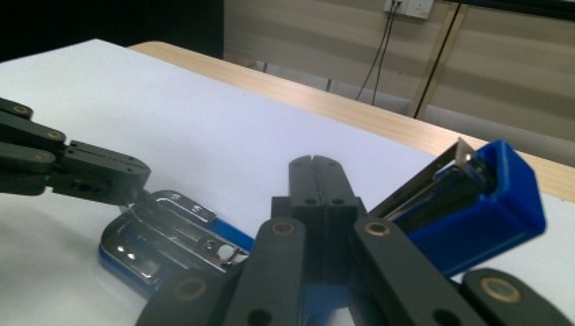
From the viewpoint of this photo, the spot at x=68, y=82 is thirty-three centimetres away.
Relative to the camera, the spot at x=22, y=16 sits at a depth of sixty-two centimetres.
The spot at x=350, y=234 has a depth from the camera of seven centimetres.
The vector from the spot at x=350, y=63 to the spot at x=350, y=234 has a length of one hundred thirty-nine centimetres.
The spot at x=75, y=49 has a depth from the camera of forty-one centimetres.
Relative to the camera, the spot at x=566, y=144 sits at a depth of one hundred seventeen centimetres.
